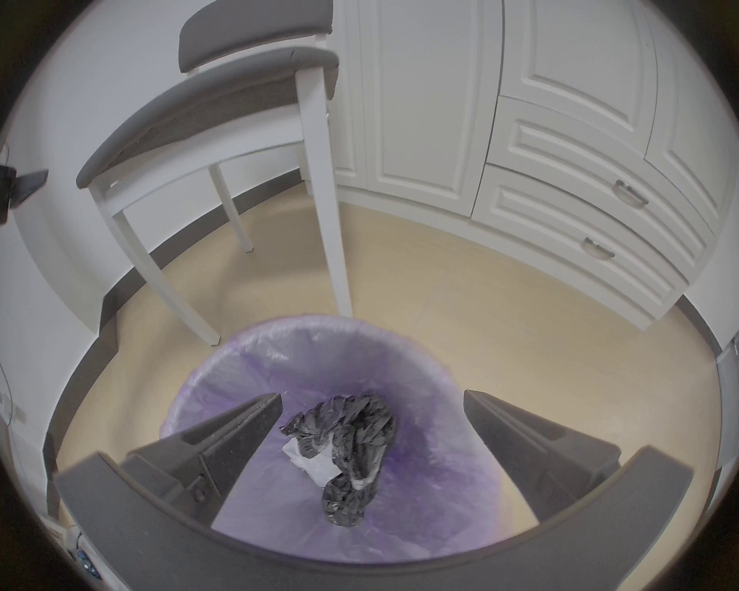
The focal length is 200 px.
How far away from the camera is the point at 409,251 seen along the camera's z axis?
604 millimetres

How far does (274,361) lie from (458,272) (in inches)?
20.43

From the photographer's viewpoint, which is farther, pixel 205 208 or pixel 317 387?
pixel 205 208

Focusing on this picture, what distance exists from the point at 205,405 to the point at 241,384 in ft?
0.119

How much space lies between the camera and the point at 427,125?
449mm

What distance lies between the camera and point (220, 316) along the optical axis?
0.458m

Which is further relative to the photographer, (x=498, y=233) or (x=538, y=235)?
(x=498, y=233)

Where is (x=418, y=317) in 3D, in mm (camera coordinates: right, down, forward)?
(110, 49, 444)

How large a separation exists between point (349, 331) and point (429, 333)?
30.8 centimetres

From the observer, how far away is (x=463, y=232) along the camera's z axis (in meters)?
0.632

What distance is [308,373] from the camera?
17.5 cm

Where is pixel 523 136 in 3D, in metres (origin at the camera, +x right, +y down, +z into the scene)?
(0.375, -0.387, 0.326)

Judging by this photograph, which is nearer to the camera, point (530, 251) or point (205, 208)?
point (530, 251)

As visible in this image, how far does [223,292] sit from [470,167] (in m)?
0.808

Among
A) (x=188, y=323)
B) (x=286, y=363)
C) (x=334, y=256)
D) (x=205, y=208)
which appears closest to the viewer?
(x=286, y=363)

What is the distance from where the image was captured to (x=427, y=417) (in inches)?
4.92

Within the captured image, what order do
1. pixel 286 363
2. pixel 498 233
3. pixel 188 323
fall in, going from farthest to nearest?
1. pixel 498 233
2. pixel 188 323
3. pixel 286 363

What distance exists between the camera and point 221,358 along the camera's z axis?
5.25 inches

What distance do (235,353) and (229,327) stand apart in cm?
38.4

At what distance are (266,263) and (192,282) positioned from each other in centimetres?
30.1

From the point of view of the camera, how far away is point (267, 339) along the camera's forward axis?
14.9 centimetres

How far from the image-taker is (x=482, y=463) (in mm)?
83

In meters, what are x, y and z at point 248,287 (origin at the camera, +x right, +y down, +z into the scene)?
(-0.351, -0.024, 0.524)
